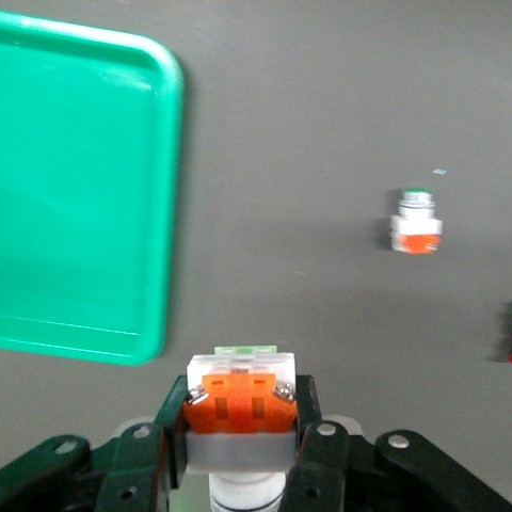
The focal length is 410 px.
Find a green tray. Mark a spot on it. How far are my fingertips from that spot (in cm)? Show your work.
Where the fingertips would meet: at (246, 416), depth ≈ 16.4 cm
Green tray: at (53, 116), depth ≈ 39.5 cm
Forward = object depth - fingertip depth = 39.5 - 16.4 = 23.1 cm
Right of the fingertips ≈ -20.0 cm
Down from the fingertips ≈ -20.1 cm
Distance = √(forward² + right² + down²) = √(23.1² + (-20.0)² + (-20.1)²) = 36.6 cm
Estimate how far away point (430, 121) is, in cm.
39.8
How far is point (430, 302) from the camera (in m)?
0.461
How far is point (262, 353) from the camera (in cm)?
14.9
